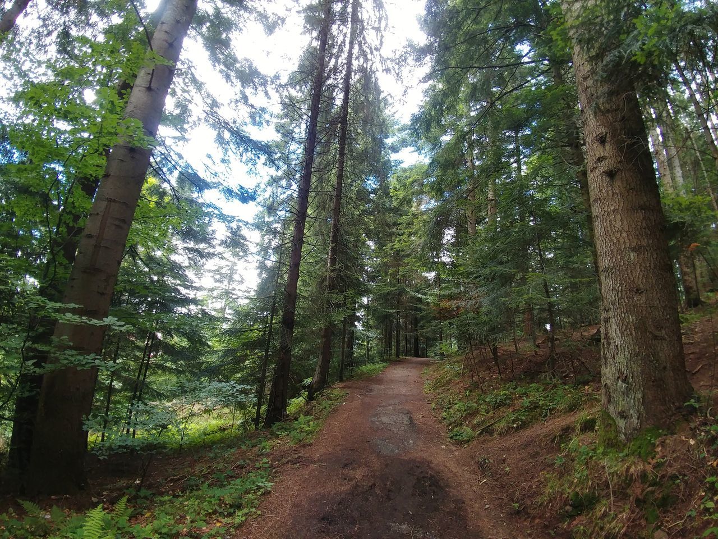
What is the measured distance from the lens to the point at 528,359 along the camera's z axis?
820cm

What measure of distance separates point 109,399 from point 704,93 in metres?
12.8

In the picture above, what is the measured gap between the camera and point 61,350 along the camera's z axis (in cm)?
355

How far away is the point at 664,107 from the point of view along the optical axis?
3.92 m

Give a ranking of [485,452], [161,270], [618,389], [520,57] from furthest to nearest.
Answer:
[161,270]
[520,57]
[485,452]
[618,389]

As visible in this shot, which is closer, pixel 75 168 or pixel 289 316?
pixel 75 168

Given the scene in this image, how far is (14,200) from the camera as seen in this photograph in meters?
4.28

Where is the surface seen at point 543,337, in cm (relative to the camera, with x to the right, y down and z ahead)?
(575, 212, 984)

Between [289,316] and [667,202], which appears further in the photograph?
[289,316]

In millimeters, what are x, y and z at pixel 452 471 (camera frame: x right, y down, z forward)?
(1417, 3068, 4793)

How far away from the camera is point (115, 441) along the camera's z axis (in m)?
3.86

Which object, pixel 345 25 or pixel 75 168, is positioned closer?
pixel 75 168

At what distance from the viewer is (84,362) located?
134 inches

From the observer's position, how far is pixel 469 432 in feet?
19.9

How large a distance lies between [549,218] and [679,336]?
13.0 ft

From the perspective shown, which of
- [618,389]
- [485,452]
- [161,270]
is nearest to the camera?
[618,389]

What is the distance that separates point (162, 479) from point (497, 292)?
739cm

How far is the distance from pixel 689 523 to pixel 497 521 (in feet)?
5.96

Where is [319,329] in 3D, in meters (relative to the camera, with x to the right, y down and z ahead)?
(-1.31, 1.99, 10.44)

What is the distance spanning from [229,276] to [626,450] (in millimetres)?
34572

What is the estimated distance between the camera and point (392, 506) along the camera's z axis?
12.8 feet

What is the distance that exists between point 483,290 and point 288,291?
4838 mm

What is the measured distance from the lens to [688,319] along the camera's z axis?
277 inches
